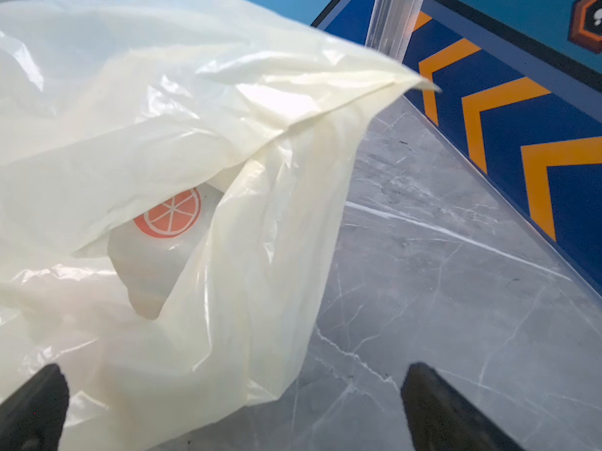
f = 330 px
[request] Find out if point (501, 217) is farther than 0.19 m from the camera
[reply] Yes.
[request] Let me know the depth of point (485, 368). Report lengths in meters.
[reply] 0.205
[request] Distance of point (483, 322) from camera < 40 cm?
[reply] Yes.
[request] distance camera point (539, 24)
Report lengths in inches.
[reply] 12.1
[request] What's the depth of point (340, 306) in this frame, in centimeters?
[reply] 21.2
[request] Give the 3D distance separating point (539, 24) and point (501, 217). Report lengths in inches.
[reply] 6.4
